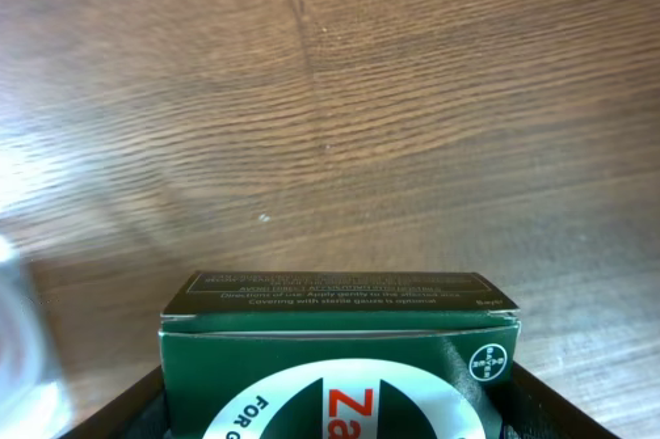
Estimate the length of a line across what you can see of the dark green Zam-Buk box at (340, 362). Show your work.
Physical span ≈ 6.0 cm
Opposite edges: (163, 362), (511, 362)
Span in the image = 511 − 163 = 348 px
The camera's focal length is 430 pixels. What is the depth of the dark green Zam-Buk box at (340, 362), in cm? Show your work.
Depth = focal length × physical span / span in the image = 430 × 6.0 / 348 = 7.4 cm
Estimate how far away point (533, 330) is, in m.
0.211
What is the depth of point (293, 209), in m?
0.200
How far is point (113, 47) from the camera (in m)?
0.189
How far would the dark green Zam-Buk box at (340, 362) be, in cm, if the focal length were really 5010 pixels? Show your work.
Depth = focal length × physical span / span in the image = 5010 × 6.0 / 348 = 86.4 cm
